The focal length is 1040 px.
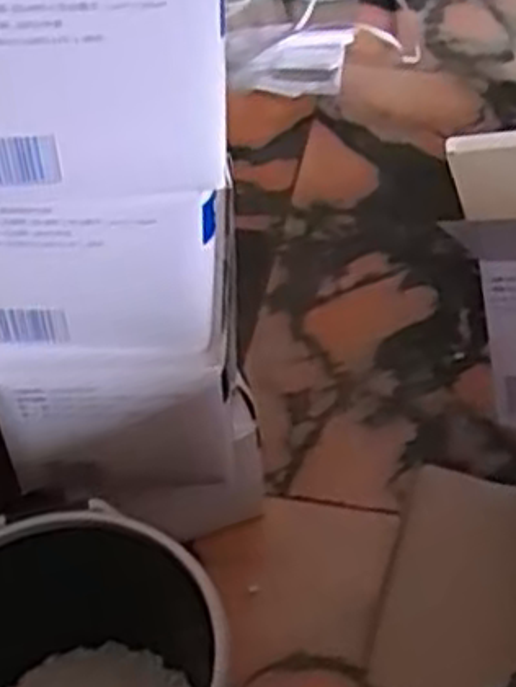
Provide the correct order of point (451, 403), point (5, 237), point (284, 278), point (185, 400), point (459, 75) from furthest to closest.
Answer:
point (459, 75) → point (284, 278) → point (451, 403) → point (185, 400) → point (5, 237)

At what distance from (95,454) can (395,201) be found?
66.9cm

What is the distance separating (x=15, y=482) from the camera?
947mm

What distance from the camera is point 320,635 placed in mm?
1031

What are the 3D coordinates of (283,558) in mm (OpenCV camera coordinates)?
(27, 218, 1080)

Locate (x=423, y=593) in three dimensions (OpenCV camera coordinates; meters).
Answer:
(0.165, 0.248, 1.043)

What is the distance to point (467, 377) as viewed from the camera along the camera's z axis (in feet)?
3.994

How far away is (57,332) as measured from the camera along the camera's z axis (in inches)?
31.97

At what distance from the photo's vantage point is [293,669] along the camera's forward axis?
1018 millimetres

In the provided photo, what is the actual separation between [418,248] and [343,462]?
0.347 m

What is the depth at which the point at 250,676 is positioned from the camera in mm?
1019

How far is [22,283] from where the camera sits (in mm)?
773

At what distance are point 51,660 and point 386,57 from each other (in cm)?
105.1

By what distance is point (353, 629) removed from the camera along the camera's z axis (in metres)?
1.032

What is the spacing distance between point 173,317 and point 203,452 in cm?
15.2

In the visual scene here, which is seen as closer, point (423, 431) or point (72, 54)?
point (72, 54)

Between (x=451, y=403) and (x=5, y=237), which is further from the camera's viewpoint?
(x=451, y=403)

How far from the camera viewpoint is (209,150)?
691 millimetres

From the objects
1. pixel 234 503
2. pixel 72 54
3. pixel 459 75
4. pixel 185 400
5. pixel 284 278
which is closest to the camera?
pixel 72 54

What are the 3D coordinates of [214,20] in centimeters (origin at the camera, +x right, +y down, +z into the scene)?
(-2.6, -19.3, 61.8)

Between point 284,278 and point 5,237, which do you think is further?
point 284,278

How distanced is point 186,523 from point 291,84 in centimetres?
71.5

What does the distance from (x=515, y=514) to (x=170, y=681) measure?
1.258ft
